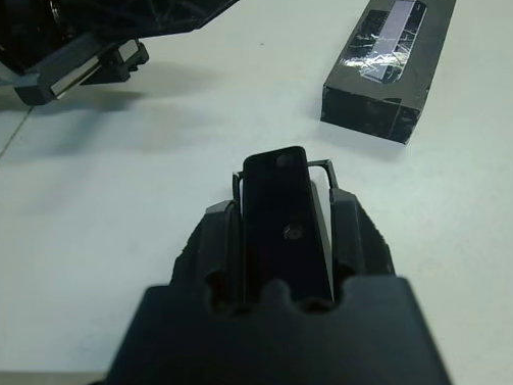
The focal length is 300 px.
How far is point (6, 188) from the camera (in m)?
0.176
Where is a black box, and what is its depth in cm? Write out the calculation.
Location: (376, 89)
Endpoints: (344, 47), (433, 73)
Size in the image = √((433 − 344)² + (73 − 47)²) = 93 px
Real size ≈ 5.3 cm
Distance = focal length × real size ÷ size in the image = 300 × 5.3 ÷ 93 = 17.1 cm
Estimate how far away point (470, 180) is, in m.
0.165
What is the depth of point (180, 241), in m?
0.155
